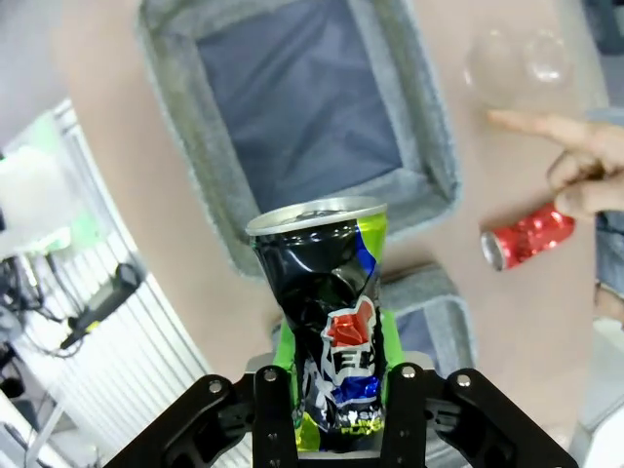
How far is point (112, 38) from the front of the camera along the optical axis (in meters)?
0.307

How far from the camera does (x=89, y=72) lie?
1.040 ft

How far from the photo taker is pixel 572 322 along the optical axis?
18.55 inches

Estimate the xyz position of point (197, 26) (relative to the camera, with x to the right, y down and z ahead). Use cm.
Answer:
(-11.5, -22.1, 30.6)

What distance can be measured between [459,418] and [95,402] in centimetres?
83.0

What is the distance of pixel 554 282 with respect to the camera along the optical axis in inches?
17.35

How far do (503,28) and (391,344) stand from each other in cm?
40.9

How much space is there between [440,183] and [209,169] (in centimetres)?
22.8

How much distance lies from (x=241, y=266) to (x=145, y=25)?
240 mm

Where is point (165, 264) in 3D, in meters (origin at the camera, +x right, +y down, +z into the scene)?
(-0.170, 0.025, 0.397)

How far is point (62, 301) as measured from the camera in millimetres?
540

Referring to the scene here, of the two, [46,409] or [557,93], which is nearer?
[557,93]

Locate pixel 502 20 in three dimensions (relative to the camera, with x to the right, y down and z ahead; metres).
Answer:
(0.228, -0.263, 0.320)

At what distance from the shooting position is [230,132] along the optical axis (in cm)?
34.9

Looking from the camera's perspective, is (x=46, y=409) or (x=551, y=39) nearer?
(x=551, y=39)

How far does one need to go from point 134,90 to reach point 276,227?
32.6 cm

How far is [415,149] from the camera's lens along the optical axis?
1.169ft

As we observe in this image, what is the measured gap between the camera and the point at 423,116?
0.310 metres

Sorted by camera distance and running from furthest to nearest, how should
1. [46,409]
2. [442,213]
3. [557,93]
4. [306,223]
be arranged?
[46,409] > [557,93] > [442,213] > [306,223]

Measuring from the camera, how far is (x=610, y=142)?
0.507 ft

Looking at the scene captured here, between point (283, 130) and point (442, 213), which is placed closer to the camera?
point (442, 213)

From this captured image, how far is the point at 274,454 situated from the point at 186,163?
0.252m

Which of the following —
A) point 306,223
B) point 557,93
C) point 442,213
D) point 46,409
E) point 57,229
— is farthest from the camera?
point 46,409
